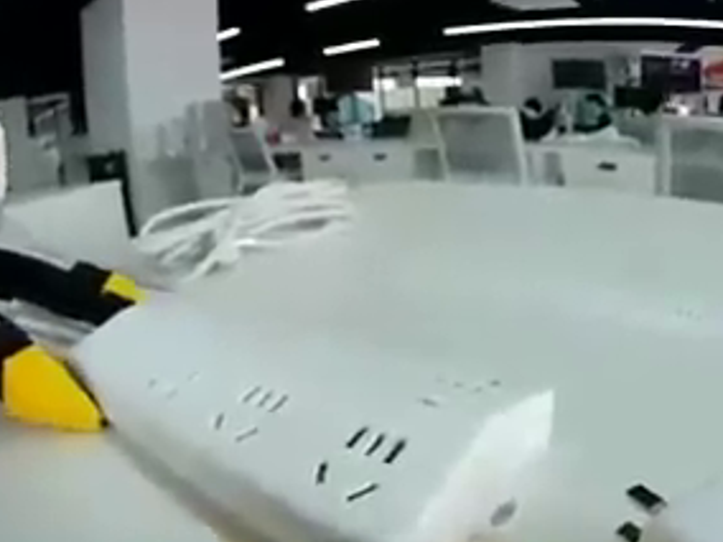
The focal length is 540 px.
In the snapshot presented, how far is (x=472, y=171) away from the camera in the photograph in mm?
2692

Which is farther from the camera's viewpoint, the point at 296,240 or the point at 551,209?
the point at 551,209

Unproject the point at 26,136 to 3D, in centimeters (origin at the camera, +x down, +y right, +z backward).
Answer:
(-154.6, -359.5, -487.8)

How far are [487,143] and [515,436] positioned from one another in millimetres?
2620

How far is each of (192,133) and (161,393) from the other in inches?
180.64

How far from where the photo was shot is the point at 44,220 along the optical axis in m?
1.840

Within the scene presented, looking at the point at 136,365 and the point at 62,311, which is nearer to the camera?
the point at 136,365

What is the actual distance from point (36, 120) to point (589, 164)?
211.30 inches

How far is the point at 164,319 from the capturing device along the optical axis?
0.242 m

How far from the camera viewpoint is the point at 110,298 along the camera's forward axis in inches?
11.35

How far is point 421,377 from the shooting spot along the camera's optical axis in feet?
0.534

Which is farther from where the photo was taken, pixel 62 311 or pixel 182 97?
pixel 182 97

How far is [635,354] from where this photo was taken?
249mm

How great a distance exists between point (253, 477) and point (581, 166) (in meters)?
2.517

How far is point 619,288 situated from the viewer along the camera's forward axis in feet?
1.150

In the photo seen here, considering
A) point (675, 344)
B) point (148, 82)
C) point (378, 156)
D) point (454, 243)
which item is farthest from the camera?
point (148, 82)

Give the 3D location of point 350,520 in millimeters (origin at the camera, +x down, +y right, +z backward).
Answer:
(60, -3, -120)

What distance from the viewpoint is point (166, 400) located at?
18.2 centimetres

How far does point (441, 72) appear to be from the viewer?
17.693 ft

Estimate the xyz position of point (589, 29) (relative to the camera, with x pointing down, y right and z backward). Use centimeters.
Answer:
(-260.4, 234.3, -489.4)

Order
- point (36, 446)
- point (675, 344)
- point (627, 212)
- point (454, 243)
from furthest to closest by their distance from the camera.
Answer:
point (627, 212) → point (454, 243) → point (675, 344) → point (36, 446)

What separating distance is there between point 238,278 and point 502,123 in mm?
2370

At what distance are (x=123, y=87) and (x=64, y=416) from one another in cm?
481.1
